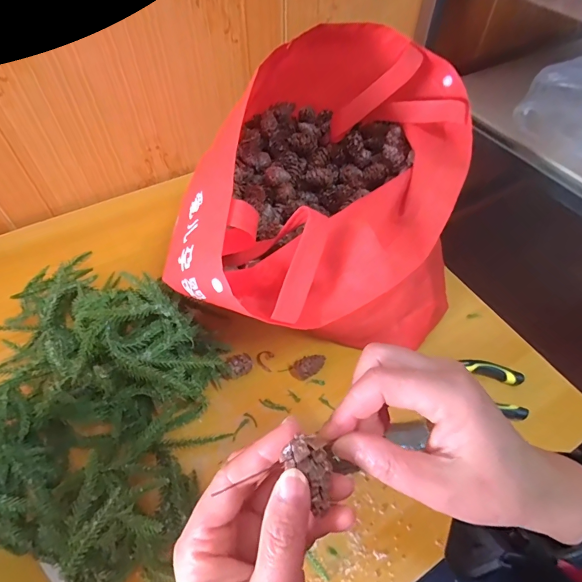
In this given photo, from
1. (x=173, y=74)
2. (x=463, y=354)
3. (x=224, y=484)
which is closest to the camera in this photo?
(x=224, y=484)

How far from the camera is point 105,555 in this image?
308mm

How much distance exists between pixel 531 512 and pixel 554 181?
0.525 metres

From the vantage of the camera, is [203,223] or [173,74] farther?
[173,74]

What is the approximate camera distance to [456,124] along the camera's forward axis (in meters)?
0.445

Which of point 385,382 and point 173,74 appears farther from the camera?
point 173,74

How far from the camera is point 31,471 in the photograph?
0.325m

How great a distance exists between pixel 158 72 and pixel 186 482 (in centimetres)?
49.7

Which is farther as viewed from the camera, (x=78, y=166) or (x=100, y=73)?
(x=78, y=166)

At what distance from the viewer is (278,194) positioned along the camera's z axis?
18.05 inches

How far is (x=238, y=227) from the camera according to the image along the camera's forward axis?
31.1 centimetres

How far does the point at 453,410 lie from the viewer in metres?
0.182

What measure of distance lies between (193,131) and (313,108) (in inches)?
7.75

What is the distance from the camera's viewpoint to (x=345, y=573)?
0.326 meters

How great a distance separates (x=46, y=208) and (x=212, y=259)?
0.405 m

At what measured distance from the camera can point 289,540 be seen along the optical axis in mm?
163

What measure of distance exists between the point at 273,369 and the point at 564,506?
285mm

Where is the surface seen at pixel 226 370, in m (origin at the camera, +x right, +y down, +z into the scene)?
(-0.068, 0.083, 0.416)

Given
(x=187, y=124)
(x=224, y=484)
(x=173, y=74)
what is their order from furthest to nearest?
1. (x=187, y=124)
2. (x=173, y=74)
3. (x=224, y=484)

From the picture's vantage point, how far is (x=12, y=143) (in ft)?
1.624

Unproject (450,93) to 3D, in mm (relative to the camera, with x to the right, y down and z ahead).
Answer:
(188, -232, 465)

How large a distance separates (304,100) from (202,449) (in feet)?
1.407

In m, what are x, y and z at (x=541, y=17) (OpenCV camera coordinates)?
(0.403, -0.440, 0.636)
